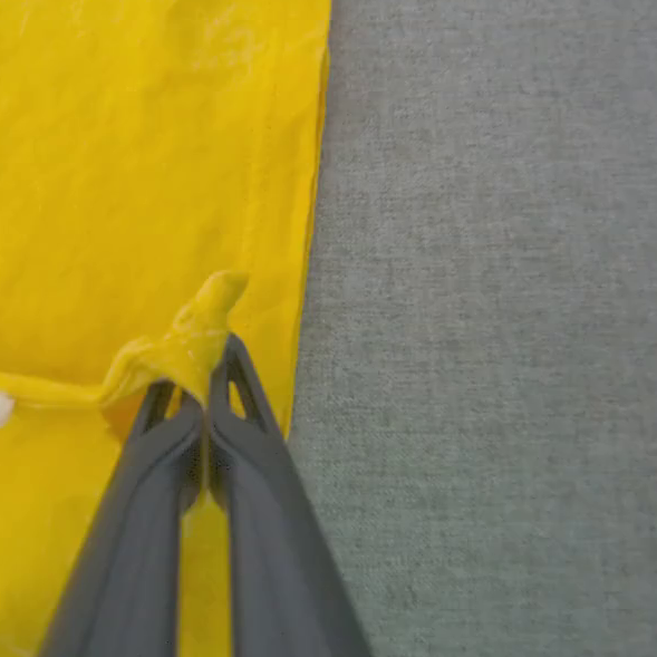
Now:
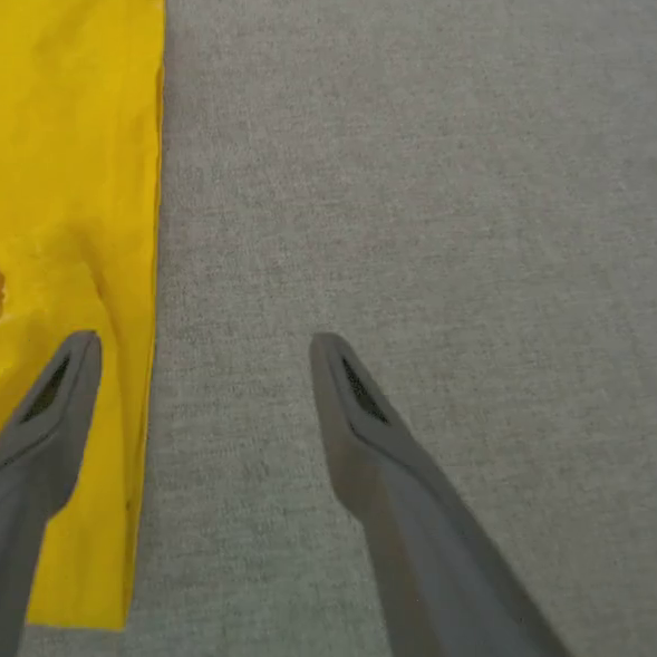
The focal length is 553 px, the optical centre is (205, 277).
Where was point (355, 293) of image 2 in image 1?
[552, 387]
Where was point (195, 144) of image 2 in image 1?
[361, 158]
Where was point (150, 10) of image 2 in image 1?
out of view
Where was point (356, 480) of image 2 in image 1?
on the gripper
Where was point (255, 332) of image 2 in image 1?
[419, 425]
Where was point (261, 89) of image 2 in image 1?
[451, 81]
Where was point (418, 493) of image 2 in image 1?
on the gripper
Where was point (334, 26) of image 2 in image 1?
out of view
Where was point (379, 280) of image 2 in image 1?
[587, 372]
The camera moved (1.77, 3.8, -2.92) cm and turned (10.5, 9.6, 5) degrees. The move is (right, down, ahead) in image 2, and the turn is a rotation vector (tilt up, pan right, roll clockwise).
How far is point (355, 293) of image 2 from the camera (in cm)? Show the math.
In image 1: (552, 387)
Lens distortion: small
Without the rotation = (552, 387) rotated by (-10.5, -9.6, -5) degrees = (459, 456)
Shift in y = 456 - 293 = 163 px
Pixels from centre = 456 - 277 = 179 px
Depth = (focal length * move down - pixels from centre * move ahead) / shift = (553 * 3.8 - 179 * (-2.92)) / 163 = (2101.4 - (-522.68)) / 163 = 2624.08 / 163 = 16.1 cm
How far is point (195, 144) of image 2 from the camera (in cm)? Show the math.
In image 1: (361, 158)
Lens distortion: small
Without the rotation = (361, 158) rotated by (-10.5, -9.6, -5) degrees = (256, 255)
Shift in y = 255 - 144 = 111 px
Pixels from centre = 255 - 277 = -22 px
Depth = (focal length * move down - pixels from centre * move ahead) / shift = (553 * 3.8 - (-22) * (-2.92)) / 111 = (2101.4 - 64.24) / 111 = 2037.16 / 111 = 18.4 cm
